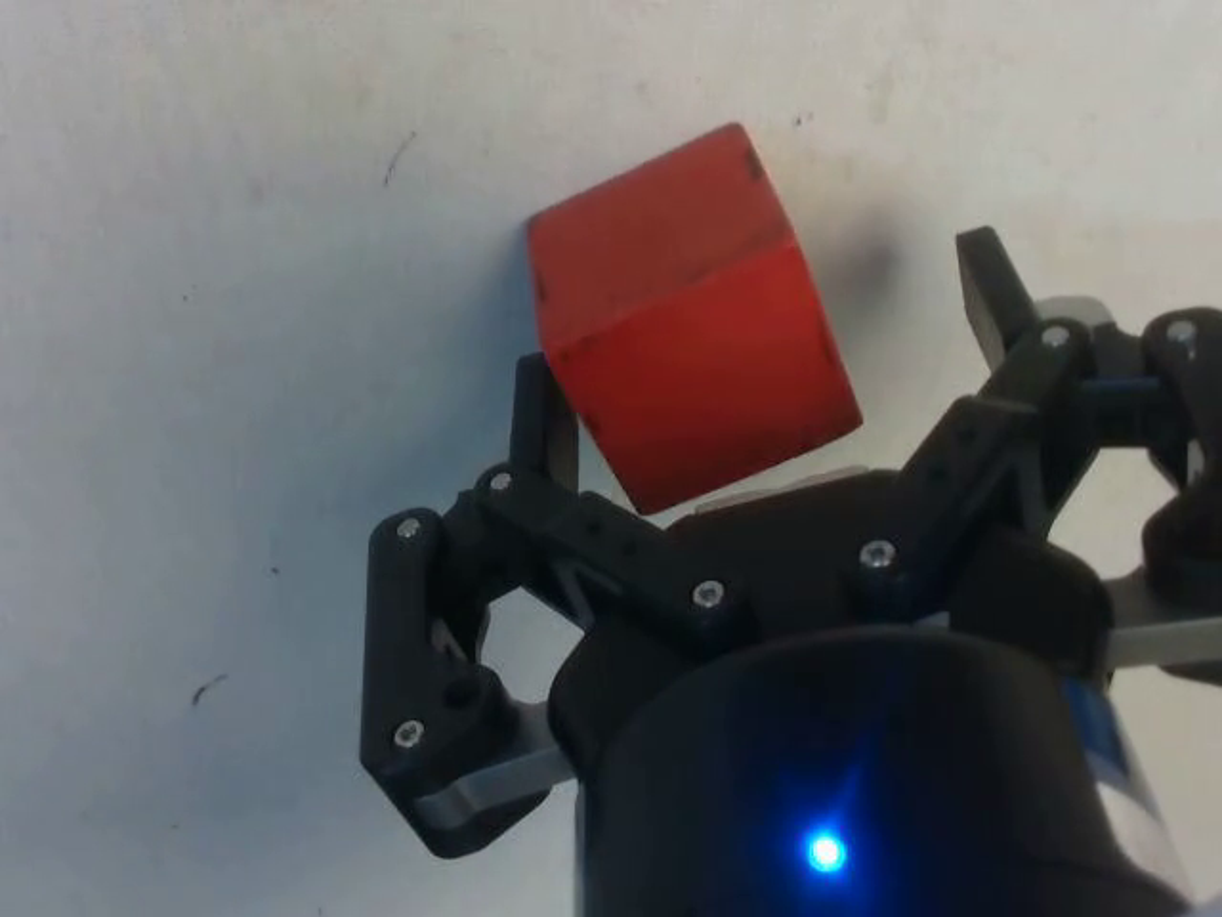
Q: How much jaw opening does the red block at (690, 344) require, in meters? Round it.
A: 0.05 meters
